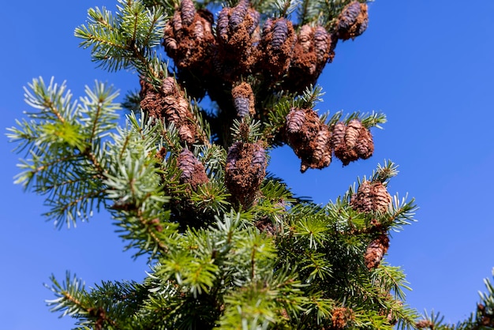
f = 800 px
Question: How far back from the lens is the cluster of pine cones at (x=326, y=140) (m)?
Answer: 0.952m

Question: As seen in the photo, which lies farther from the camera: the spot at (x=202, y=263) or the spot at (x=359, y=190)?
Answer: the spot at (x=359, y=190)

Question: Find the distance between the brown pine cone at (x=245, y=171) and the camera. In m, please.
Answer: 0.867m

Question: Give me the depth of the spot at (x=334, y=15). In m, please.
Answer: 1.112m

